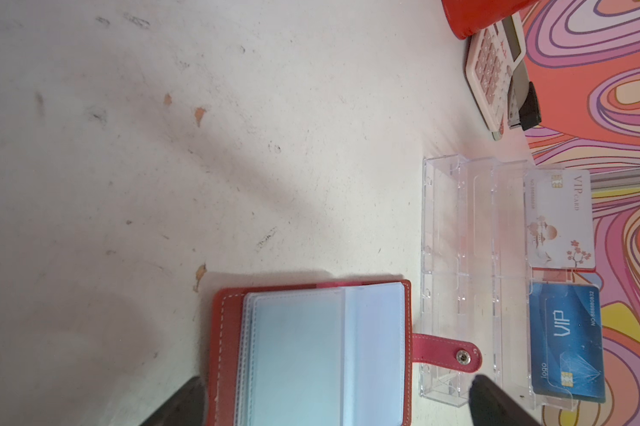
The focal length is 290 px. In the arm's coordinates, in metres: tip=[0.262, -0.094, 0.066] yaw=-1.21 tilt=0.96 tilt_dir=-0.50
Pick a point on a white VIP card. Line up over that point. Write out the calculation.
White VIP card: at (558, 190)
Where the gripper would land: (246, 358)
Error right in the image ~ 0.262 m
Error up in the image ~ 0.102 m
Image right, in the arm's axes = (cos(yaw), sin(yaw)) = (cos(-1.21), sin(-1.21)) = (0.353, -0.936)
Image up, in the arm's axes = (-sin(yaw), cos(yaw)) = (0.936, 0.353)
Move = error right * image right + error up * image up = 0.262 * (0.353, -0.936) + 0.102 * (0.936, 0.353) = (0.188, -0.209) m
Target = tip + move = (0.262, -0.094) + (0.188, -0.209) = (0.450, -0.303) m
Length of the move = sqrt(0.188**2 + (-0.209)**2) = 0.281 m
Lined up already (within 0.02 m)? 0.281 >= 0.02, so no
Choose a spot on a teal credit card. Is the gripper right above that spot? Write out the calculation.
Teal credit card: at (564, 306)
Where the gripper would land: (246, 358)
Error right in the image ~ 0.270 m
Error up in the image ~ 0.001 m
Image right, in the arm's axes = (cos(yaw), sin(yaw)) = (cos(-1.21), sin(-1.21)) = (0.353, -0.936)
Image up, in the arm's axes = (-sin(yaw), cos(yaw)) = (0.936, 0.353)
Move = error right * image right + error up * image up = 0.270 * (0.353, -0.936) + 0.001 * (0.936, 0.353) = (0.096, -0.252) m
Target = tip + move = (0.262, -0.094) + (0.096, -0.252) = (0.358, -0.346) m
Length of the move = sqrt(0.096**2 + (-0.252)**2) = 0.270 m
Lined up (within 0.02 m)? 0.270 >= 0.02, so no
